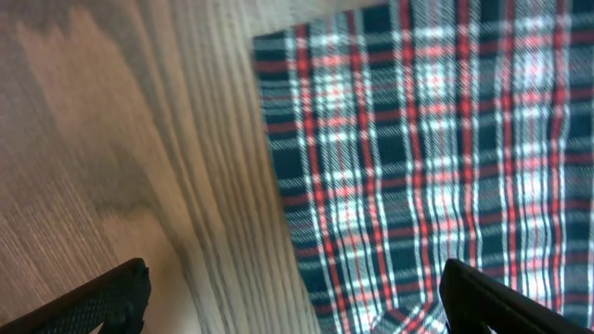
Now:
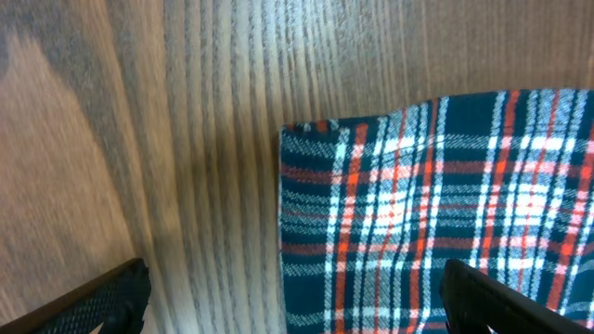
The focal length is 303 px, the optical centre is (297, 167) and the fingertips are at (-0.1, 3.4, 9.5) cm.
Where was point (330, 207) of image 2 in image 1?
[291, 88]
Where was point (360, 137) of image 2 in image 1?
[300, 33]
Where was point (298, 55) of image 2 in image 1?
out of view
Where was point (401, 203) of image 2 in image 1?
[342, 85]
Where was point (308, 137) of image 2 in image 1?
[268, 38]
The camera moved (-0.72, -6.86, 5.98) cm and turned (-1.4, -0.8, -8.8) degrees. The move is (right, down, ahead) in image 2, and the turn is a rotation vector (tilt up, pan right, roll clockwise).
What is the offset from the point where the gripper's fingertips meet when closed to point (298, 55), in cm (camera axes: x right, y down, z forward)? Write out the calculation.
In image 1: out of view, so can't triangulate
Depth by eye ≈ 12.3 cm
Right of the camera = (x - centre x) × depth / focal length = (298 - 297) × 12.3 / 303 = 0.0 cm
Down from the camera = (y - centre y) × depth / focal length = (55 - 167) × 12.3 / 303 = -4.5 cm
From the fingertips = (right, down, depth) - fingertips = (0.0, -4.5, 12.3) - (-0.1, 3.4, 9.5) = (0.1, -7.9, 2.8) cm
Would closing now pinch that exact spot? no
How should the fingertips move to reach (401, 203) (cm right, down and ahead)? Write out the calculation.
In image 1: (342, 85)
Lens distortion: small
Corrected for the turn = (342, 85) rotated by (1.4, 0.8, 8.8) degrees = (359, 85)
Parallax in y = 85 - 203 = -118 px
Pixels from centre = 85 - 167 = -82 px
Depth = (focal length × move down - pixels from centre × move ahead) / parallax = (303 × (-6.86) - (-82) × 5.98) / (-118) = (-2078.58 - (-490.36)) / (-118) = -1588.22 / (-118) = 13.5 cm
Right of the camera = (x - centre x) × depth / focal length = (401 - 297) × 13.5 / 303 = 4.6 cm
Down from the camera = (y - centre y) × depth / focal length = (203 - 167) × 13.5 / 303 = 1.6 cm
From the fingertips = (right, down, depth) - fingertips = (4.6, 1.6, 13.5) - (-0.1, 3.4, 9.5) = (4.7, -1.8, 4.0) cm
Would closing now pinch that exact spot? no
